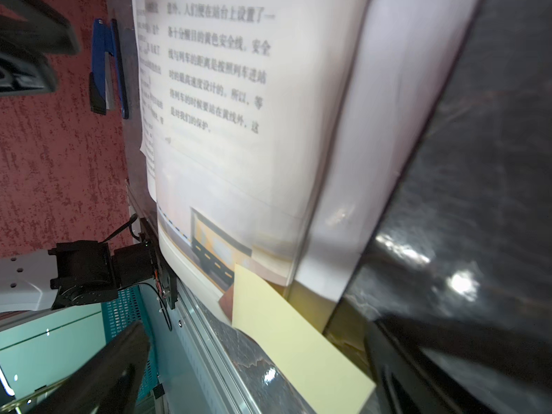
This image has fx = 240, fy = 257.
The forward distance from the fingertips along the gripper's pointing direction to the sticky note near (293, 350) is 2.0 cm.
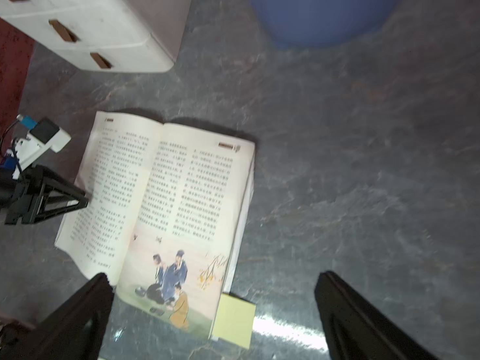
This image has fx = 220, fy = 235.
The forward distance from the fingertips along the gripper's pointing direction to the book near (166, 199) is 21.5 cm.
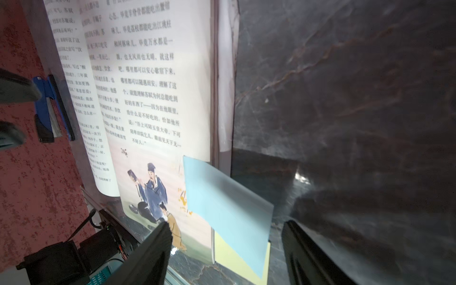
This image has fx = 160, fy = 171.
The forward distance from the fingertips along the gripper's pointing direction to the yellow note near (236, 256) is 2.3 cm.
